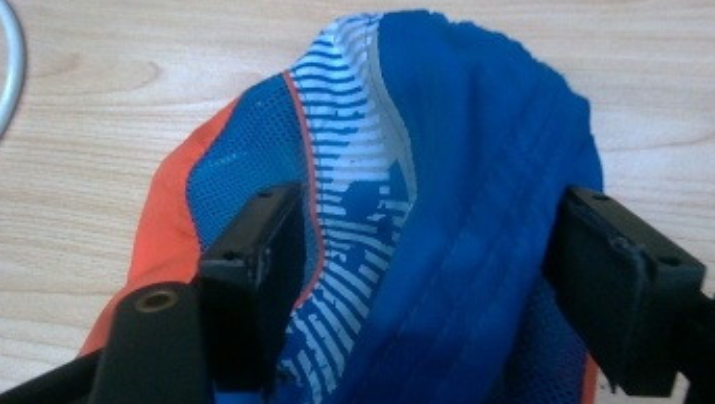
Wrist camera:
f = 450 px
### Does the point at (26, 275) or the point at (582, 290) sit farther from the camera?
In terms of distance to the camera, between the point at (26, 275) and the point at (582, 290) the larger belongs to the point at (26, 275).

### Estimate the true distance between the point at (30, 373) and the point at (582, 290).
Measured in 3D, the distance from the point at (30, 373) to the point at (582, 290) is 7.9 inches.

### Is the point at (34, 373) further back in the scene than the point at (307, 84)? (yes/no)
yes

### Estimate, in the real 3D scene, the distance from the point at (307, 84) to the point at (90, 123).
The distance of the point at (307, 84) from the point at (90, 123) is about 5.1 inches.

